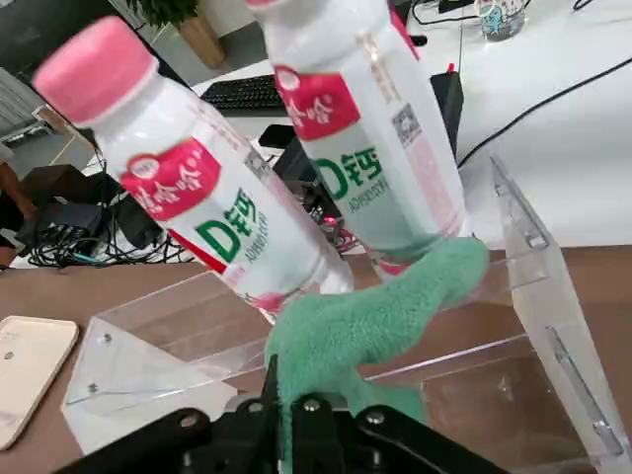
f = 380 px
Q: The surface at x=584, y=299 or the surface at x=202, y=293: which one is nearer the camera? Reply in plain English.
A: It's the surface at x=202, y=293.
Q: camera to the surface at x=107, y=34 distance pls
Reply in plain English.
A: Approximately 5.2 in.
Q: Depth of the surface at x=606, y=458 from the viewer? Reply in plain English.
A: It's about 8.5 in away.
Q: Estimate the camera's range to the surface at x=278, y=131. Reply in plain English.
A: Estimated at 30.4 in.
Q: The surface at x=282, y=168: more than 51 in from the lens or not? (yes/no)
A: No
